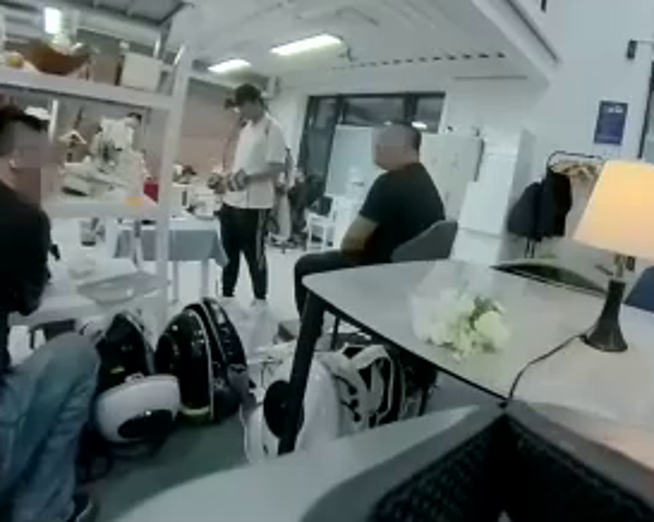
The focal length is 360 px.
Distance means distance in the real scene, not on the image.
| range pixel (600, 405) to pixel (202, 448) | 133 centimeters |
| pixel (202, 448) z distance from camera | 133 centimeters |
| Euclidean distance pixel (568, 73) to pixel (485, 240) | 205 centimeters |
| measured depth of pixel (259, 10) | 387 centimeters |
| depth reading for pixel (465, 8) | 223 centimeters |
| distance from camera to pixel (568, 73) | 287 centimeters |
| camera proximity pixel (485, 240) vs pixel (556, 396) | pixel (556, 396) |
